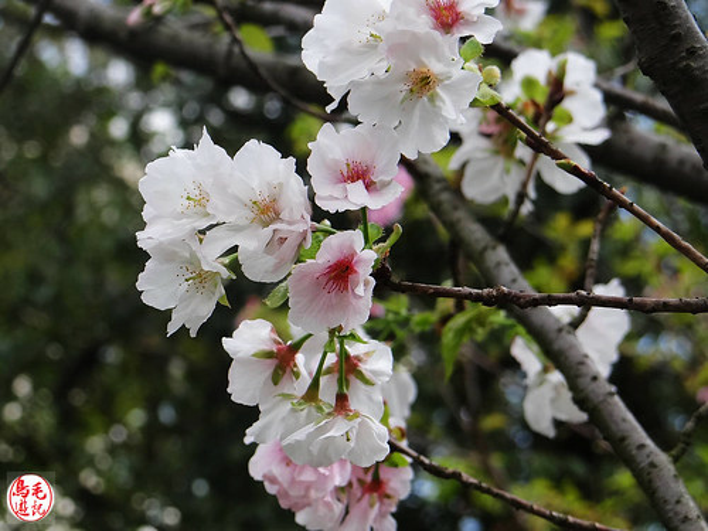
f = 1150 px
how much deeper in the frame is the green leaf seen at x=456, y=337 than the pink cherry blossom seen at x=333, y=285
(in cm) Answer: 13.7 centimetres.
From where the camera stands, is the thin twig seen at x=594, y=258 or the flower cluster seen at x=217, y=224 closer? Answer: The flower cluster.
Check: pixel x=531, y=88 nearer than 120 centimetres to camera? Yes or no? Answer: Yes.
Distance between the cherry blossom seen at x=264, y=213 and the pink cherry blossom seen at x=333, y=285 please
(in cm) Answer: 3.3 centimetres.
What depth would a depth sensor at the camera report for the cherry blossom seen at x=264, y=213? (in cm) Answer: 38.0 centimetres.
